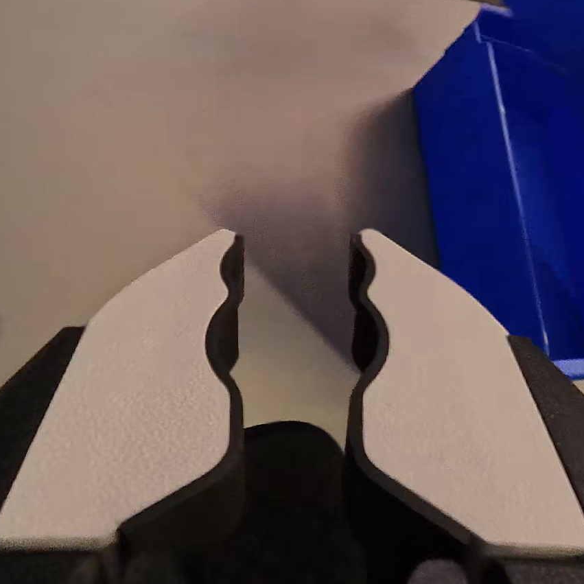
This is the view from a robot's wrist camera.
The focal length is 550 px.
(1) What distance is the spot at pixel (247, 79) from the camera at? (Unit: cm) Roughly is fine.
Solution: The spot at pixel (247, 79) lies at roughly 43 cm from the camera.
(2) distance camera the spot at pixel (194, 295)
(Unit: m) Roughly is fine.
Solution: The spot at pixel (194, 295) has a depth from the camera of 0.10 m.
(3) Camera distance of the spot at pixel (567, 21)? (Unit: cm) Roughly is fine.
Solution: The spot at pixel (567, 21) sits 21 cm from the camera.
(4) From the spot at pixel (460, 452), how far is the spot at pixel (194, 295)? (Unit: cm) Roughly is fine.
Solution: The distance from the spot at pixel (460, 452) to the spot at pixel (194, 295) is 5 cm.
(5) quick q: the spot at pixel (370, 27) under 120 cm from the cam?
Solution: yep
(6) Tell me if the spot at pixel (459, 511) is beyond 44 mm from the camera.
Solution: yep
